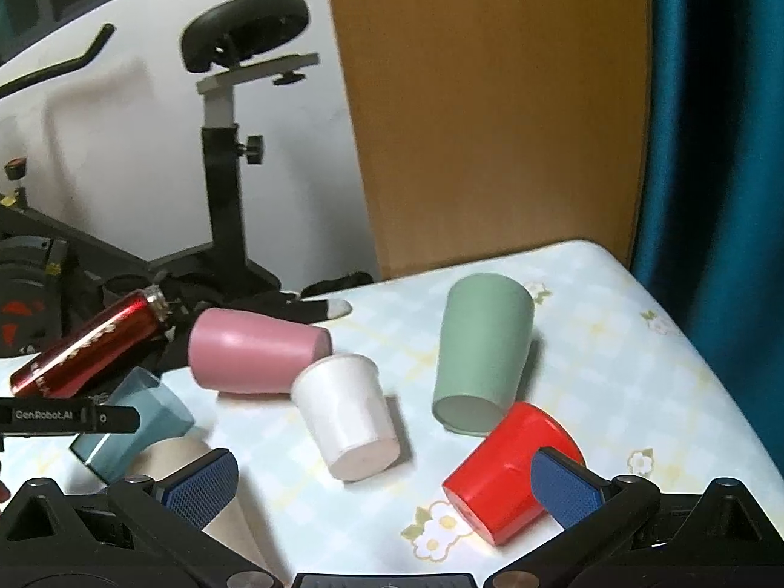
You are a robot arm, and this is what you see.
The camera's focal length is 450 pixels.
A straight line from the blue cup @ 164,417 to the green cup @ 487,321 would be two hundred fifty-eight millimetres long.
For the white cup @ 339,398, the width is fifty-five millimetres.
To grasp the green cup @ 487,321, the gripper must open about sixty-four millimetres.
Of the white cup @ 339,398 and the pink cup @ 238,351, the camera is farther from the pink cup.
